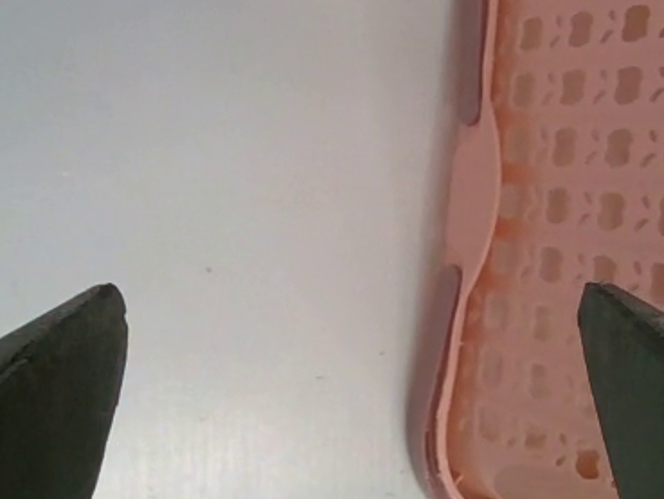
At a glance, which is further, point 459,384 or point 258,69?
point 459,384

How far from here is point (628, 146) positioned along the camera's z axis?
0.265 meters

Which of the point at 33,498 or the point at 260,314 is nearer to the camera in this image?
the point at 33,498

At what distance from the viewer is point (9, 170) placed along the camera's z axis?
234mm

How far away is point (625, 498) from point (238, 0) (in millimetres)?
206

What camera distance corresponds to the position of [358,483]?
0.321m

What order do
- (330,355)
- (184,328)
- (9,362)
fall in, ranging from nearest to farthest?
(9,362)
(184,328)
(330,355)

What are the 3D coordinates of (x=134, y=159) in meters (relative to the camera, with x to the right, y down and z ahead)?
(-0.064, -0.030, 0.254)

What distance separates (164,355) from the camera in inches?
10.57

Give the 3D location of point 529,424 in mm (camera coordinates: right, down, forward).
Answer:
(76, 67, 298)

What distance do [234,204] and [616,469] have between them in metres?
0.175

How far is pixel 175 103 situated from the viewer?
25.9 cm

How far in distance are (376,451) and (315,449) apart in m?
0.031

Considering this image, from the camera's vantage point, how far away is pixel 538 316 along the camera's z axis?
0.965 ft

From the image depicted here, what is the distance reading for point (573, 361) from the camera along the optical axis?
0.281 metres

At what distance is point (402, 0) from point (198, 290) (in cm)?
13.9

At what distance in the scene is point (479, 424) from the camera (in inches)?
12.58

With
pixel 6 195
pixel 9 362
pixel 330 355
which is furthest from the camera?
pixel 330 355

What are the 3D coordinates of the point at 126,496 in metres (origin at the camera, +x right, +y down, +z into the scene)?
(-0.069, 0.083, 0.267)

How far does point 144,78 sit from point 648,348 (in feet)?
0.621

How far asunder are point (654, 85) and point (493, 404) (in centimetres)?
13.8

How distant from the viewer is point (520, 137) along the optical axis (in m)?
0.303

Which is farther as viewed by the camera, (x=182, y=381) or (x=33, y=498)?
(x=182, y=381)
